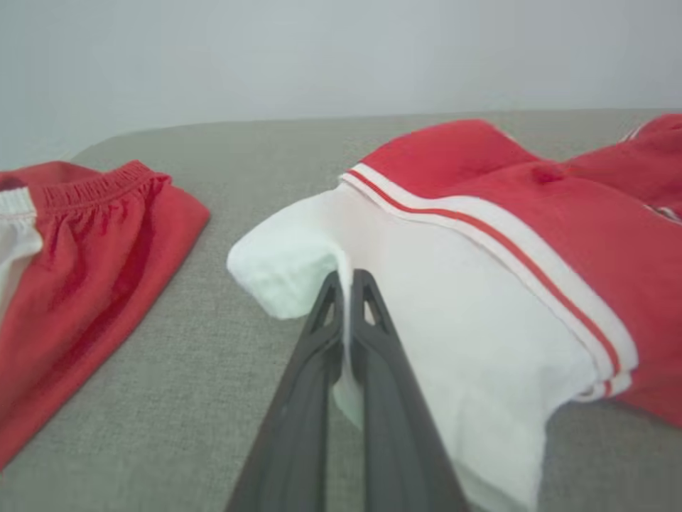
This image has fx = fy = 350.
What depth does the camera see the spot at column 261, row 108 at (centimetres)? 54.0
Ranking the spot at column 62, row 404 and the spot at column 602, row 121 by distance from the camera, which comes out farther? spot at column 602, row 121
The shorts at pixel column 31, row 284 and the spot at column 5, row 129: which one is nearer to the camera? shorts at pixel column 31, row 284
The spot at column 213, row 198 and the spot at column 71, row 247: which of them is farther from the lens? spot at column 213, row 198
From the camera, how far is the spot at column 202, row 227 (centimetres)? 24.1
